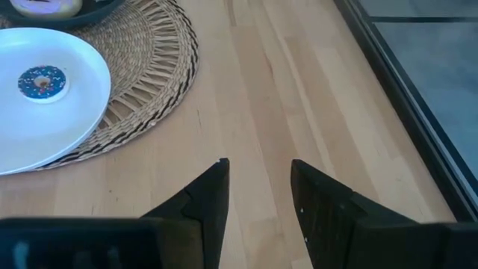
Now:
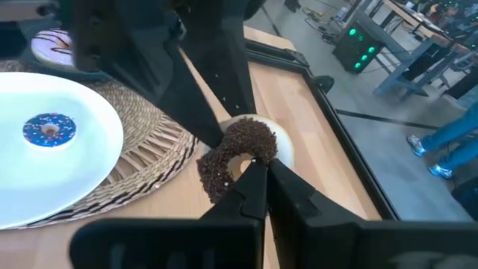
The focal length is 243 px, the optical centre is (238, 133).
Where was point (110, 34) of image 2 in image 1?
out of view
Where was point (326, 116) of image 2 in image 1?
[349, 27]
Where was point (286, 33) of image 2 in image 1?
out of view
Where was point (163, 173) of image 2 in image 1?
[158, 111]
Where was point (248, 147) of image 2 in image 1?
moved
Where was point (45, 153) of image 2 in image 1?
[41, 104]
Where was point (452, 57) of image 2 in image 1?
out of view
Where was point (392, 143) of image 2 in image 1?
[459, 49]
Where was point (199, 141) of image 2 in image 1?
[193, 74]
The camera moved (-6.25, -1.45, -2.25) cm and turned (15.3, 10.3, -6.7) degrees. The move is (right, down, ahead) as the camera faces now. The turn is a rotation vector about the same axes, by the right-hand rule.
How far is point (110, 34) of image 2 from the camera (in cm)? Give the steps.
Same point in image 1: out of view, so can't triangulate
Depth ~ 10.6 cm
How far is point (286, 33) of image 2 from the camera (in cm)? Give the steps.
Same point in image 1: out of view, so can't triangulate
Depth ~ 345.4 cm
